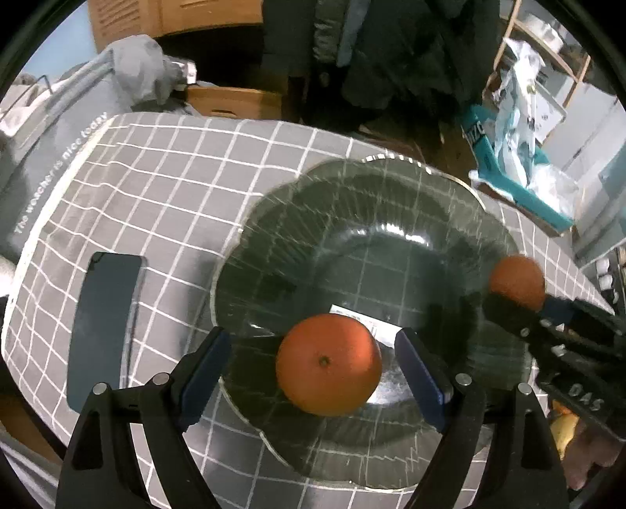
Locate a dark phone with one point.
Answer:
[103,321]

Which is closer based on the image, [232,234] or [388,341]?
[388,341]

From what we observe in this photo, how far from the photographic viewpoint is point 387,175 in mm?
211

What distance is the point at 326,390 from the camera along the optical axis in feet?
0.375

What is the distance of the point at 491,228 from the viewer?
16.7cm

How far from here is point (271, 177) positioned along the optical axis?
0.220 m

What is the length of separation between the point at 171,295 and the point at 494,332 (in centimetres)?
28.3

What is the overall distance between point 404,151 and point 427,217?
49.8cm

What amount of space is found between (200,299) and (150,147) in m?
0.202

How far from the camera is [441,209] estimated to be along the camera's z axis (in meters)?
0.197

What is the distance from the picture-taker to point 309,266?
195 millimetres

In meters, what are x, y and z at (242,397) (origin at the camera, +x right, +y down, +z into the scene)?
(-0.043, 0.084, 0.131)

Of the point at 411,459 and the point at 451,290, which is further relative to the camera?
the point at 451,290

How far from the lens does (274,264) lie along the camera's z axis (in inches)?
7.23

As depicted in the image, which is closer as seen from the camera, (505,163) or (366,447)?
(366,447)

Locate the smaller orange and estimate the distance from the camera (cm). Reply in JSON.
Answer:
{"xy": [329, 364], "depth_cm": 11.8}

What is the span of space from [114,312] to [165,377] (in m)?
0.145

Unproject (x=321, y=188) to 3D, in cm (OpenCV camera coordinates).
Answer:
(0.9, -6.9, 21.2)

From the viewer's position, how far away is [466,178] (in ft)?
1.303
